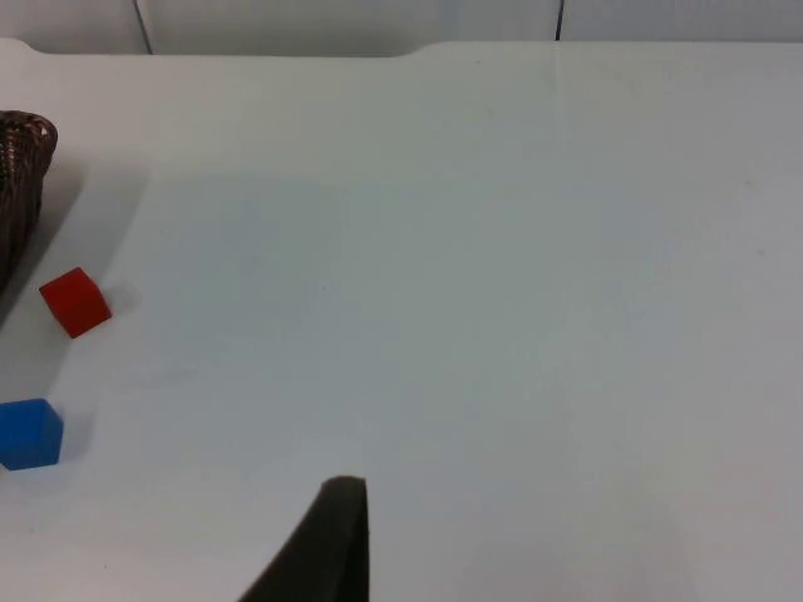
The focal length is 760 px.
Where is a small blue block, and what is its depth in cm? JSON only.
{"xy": [31, 427], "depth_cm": 43.2}
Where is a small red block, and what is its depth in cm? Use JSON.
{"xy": [73, 297], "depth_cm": 49.5}
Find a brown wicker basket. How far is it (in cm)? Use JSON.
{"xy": [29, 137], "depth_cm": 55.2}
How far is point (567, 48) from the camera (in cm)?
71.9
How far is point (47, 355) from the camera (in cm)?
50.0
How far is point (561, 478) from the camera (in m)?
0.43
